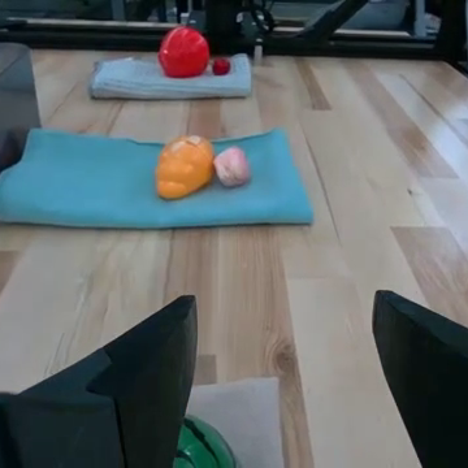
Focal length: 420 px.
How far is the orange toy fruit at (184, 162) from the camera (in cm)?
34.0
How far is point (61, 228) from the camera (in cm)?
30.7
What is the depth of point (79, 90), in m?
0.516
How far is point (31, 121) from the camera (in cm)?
38.1
